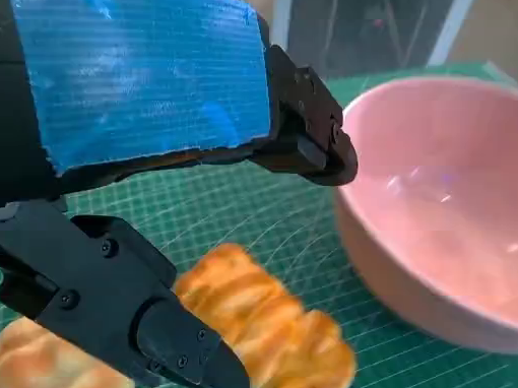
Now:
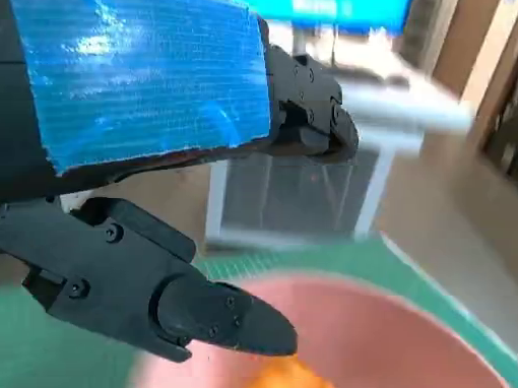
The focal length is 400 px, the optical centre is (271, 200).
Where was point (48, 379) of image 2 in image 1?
[206, 175]
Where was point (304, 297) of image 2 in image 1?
[432, 99]
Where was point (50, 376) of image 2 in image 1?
[207, 173]
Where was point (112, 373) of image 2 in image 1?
[255, 171]
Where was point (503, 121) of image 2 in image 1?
out of view
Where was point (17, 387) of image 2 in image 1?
[185, 180]
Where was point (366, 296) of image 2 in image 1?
[492, 97]
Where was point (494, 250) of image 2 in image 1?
out of view
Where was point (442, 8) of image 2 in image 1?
out of view
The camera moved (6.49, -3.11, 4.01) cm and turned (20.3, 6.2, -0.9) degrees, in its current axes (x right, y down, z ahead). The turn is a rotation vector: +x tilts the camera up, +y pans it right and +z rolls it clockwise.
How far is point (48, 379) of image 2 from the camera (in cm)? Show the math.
Match in image 1: (206, 175)
Lens distortion: small
Without the rotation = (206, 175) rotated by (-20.3, -6.2, 0.9) degrees = (156, 320)
Shift in x = 156 − 48 = 108 px
Pixels from centre = 156 − 271 = -115 px
Depth = (focal length × move right − pixels from centre × move ahead) ÷ shift = (400 × 6.49 − (-115) × 4.01) ÷ 108 = (2596 − (-461.15)) ÷ 108 = 3057.15 ÷ 108 = 28.3 cm
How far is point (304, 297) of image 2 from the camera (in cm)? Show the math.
Match in image 1: (432, 99)
Lens distortion: small
Without the rotation = (432, 99) rotated by (-20.3, -6.2, 0.9) degrees = (381, 246)
Shift in x = 381 − 304 = 77 px
Pixels from centre = 381 − 271 = 110 px
Depth = (focal length × move right − pixels from centre × move ahead) ÷ shift = (400 × 6.49 − 110 × 4.01) ÷ 77 = (2596 − 441.1) ÷ 77 = 2154.9 ÷ 77 = 28.0 cm
